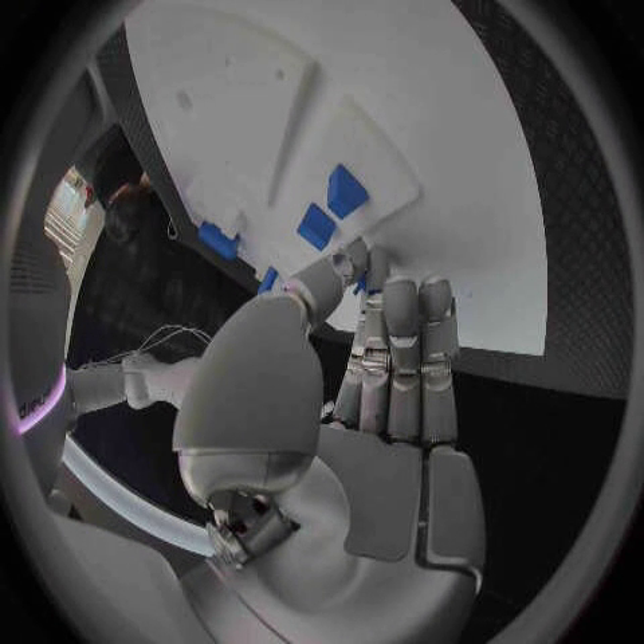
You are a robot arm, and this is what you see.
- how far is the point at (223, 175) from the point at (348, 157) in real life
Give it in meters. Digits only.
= 0.117
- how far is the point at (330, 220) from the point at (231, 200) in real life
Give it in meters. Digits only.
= 0.119
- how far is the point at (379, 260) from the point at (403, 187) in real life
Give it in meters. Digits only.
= 0.046
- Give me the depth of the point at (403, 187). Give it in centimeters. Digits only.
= 7.2
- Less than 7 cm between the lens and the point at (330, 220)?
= no
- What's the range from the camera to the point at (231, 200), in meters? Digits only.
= 0.158
